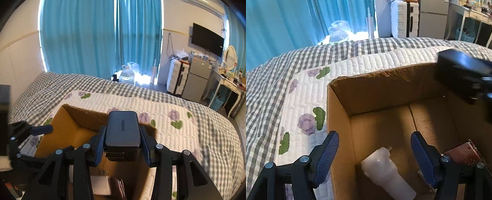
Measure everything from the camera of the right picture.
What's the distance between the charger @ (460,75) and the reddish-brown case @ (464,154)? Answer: 12.5cm
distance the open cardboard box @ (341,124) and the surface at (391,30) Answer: 193.7cm
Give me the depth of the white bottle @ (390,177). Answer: 15.2cm
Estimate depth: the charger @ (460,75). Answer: 10.3cm
